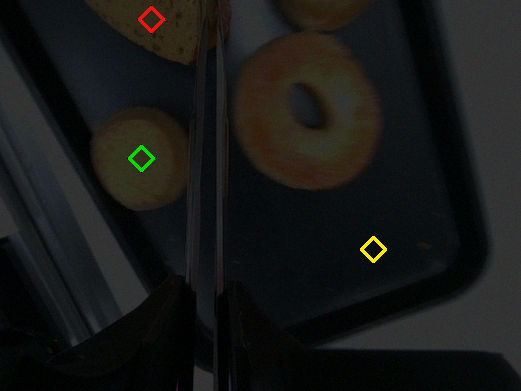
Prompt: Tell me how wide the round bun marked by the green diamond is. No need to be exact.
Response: Best guess: 0.06 m.

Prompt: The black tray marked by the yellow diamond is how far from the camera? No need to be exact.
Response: Its depth is about 0.30 m.

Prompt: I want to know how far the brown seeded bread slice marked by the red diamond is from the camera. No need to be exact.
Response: Looks like 0.20 m.

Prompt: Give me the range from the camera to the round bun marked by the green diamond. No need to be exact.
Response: About 0.24 m.

